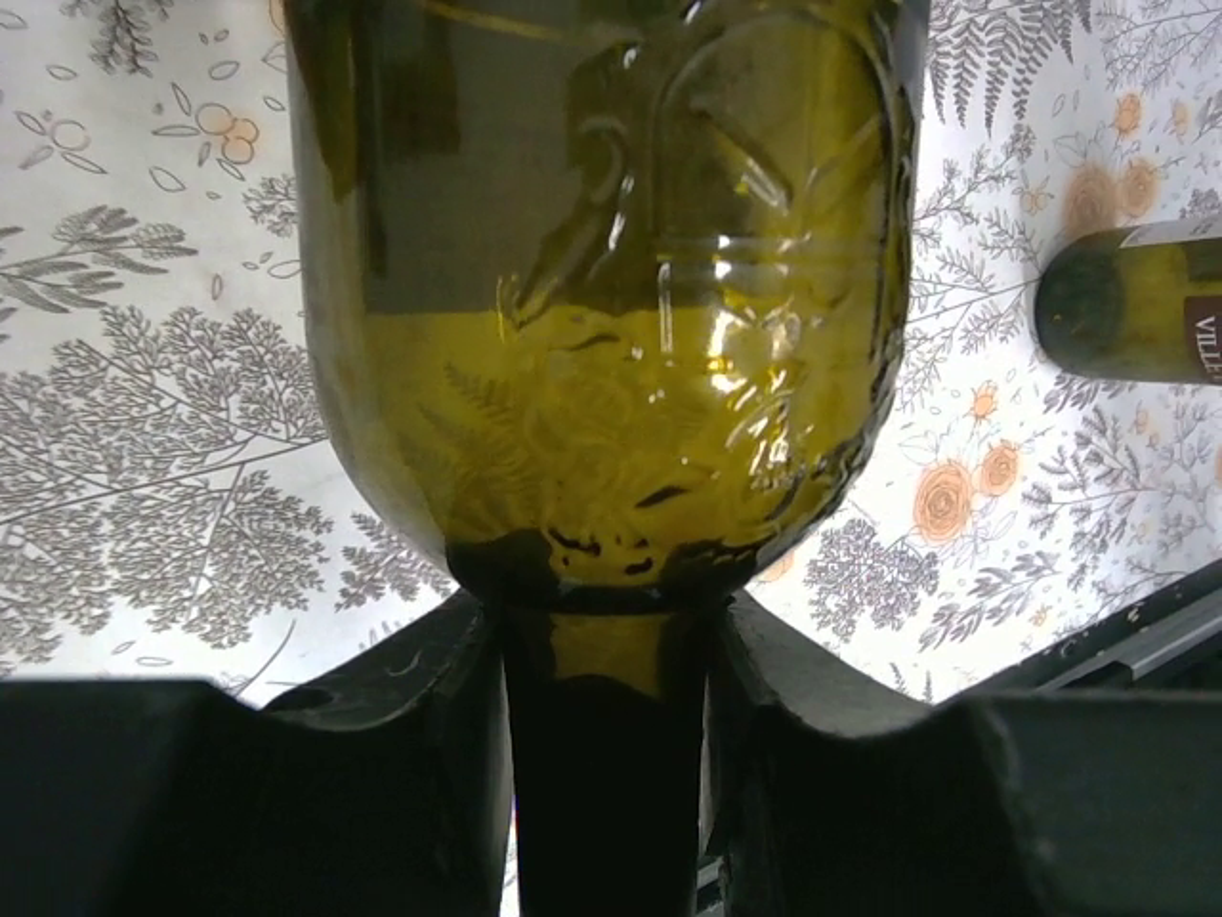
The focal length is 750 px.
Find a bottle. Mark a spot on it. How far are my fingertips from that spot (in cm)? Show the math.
Where the fingertips would meet: pixel (604, 562), depth ≈ 14.9 cm
Bottle: pixel (1131, 297), depth ≈ 33.4 cm
Forward = object depth − fingertip depth = 33.4 − 14.9 = 18.5 cm
Right of the fingertips ≈ 23.7 cm
Down from the fingertips ≈ -9.6 cm
Total distance = √(forward² + right² + down²) = √(18.5² + 23.7² + (-9.6)²) = 31.6 cm
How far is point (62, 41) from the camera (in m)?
0.199
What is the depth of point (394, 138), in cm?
7.8
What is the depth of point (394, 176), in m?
0.079
